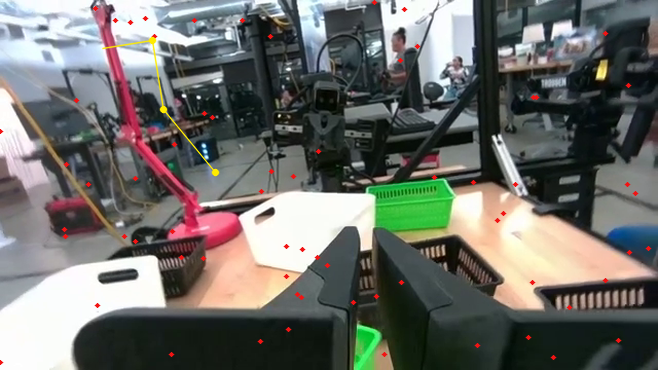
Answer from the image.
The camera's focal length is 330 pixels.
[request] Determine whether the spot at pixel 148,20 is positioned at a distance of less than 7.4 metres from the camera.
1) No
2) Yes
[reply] 2) Yes
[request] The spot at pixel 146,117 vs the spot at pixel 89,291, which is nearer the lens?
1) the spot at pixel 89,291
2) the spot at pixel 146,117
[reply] 1) the spot at pixel 89,291
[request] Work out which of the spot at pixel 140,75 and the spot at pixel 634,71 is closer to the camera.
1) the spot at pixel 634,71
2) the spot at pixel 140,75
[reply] 1) the spot at pixel 634,71
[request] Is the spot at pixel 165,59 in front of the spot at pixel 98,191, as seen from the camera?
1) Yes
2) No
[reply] 2) No
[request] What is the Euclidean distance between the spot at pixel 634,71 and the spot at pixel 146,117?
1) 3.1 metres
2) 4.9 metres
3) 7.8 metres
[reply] 2) 4.9 metres
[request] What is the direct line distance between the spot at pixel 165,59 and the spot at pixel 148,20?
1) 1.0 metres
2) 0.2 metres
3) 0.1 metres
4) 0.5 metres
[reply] 4) 0.5 metres
